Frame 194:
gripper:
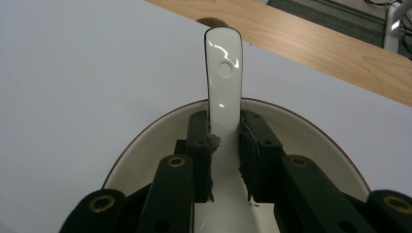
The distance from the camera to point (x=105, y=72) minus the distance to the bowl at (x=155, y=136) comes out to 11.3cm.
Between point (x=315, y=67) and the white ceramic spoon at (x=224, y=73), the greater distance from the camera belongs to point (x=315, y=67).
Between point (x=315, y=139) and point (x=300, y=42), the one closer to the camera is point (x=315, y=139).
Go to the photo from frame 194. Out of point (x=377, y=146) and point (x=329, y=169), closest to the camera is point (x=329, y=169).
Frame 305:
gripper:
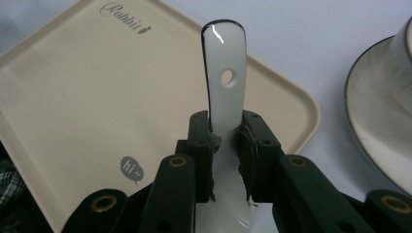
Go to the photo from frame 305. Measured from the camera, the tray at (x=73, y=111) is 26.2cm away.
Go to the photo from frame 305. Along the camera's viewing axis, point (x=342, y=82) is 23.2cm out.
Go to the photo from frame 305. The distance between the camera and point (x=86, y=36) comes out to 31.1cm.
